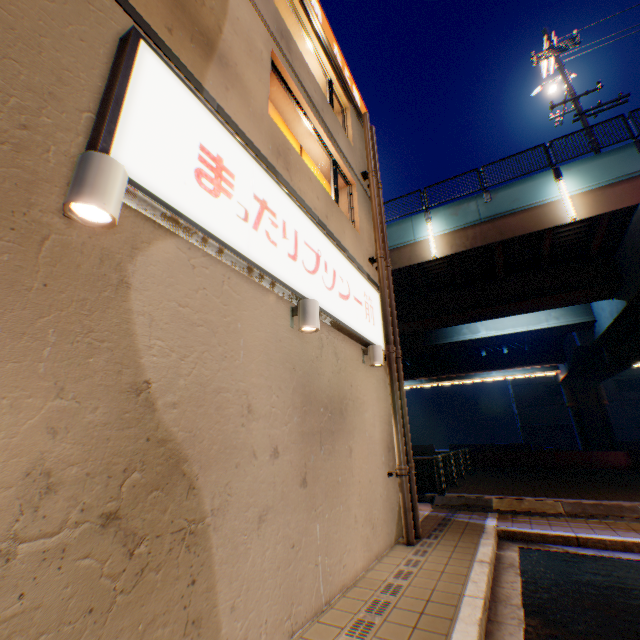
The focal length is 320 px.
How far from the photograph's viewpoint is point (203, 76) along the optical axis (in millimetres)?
3801

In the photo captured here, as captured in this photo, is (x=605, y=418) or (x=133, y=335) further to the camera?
(x=605, y=418)

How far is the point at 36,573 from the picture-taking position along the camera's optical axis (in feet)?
5.64

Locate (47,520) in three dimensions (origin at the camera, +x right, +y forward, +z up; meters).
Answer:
(-1.53, 1.80, -1.13)

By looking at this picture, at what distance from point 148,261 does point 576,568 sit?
7.84 m

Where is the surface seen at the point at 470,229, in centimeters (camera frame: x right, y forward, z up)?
(649, 1379, 390)

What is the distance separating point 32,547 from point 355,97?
12.0m

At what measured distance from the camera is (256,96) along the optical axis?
4.83 metres

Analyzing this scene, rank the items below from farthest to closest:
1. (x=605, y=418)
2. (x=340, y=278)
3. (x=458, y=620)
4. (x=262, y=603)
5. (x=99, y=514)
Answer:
(x=605, y=418), (x=340, y=278), (x=458, y=620), (x=262, y=603), (x=99, y=514)

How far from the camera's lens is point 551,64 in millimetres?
16016

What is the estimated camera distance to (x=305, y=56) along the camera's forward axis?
844cm

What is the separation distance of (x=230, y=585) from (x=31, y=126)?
3806 mm

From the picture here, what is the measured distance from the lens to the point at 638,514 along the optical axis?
24.5 ft

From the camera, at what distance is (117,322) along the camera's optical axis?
2.36 m

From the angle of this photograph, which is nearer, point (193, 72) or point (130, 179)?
point (130, 179)

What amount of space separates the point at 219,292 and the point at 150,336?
934 millimetres

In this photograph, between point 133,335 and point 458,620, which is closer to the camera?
point 133,335

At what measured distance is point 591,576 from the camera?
5039 mm

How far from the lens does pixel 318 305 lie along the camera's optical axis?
14.3 feet

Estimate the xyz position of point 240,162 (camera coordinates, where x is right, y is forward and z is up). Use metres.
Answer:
(-0.92, 3.72, 1.83)

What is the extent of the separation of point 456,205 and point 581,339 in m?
14.8

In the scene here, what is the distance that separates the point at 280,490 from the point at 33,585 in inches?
87.6

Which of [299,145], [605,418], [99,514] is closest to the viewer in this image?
[99,514]
